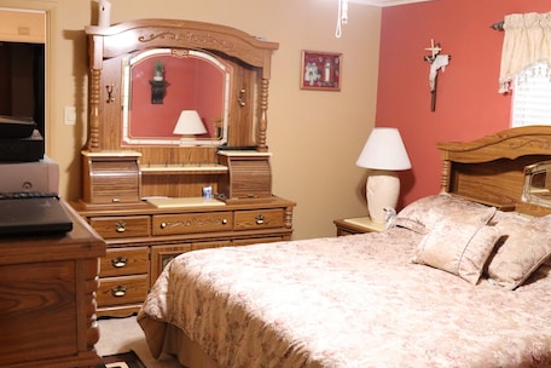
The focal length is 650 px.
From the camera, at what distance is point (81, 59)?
4.34 m

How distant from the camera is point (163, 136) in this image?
465 cm

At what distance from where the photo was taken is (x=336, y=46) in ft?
16.9

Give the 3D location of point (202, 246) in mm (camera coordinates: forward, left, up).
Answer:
(4410, 498, -425)

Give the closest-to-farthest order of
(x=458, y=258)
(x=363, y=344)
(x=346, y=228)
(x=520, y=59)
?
(x=363, y=344) < (x=458, y=258) < (x=520, y=59) < (x=346, y=228)

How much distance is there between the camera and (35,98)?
16.4 feet

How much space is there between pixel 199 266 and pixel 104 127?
1.65 m

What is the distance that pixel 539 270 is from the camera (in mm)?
3192

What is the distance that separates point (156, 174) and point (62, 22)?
1178 mm

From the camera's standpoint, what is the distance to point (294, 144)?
5.11m

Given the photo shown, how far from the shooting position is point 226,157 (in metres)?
4.71

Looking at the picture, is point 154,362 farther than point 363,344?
Yes

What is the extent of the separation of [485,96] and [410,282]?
1877mm

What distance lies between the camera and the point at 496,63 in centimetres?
428

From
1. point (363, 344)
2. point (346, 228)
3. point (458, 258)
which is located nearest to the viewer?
point (363, 344)

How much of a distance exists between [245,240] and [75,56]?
1678 millimetres

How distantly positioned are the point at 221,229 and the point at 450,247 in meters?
1.76

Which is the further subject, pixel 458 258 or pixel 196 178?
pixel 196 178

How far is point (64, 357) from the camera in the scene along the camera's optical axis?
1170 millimetres

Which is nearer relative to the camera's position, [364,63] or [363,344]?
[363,344]

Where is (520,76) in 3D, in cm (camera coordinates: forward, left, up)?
(409, -156, 68)

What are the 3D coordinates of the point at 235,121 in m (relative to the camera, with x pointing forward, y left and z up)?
(4.88, 0.30, 0.47)

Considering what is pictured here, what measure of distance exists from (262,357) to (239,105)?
267cm
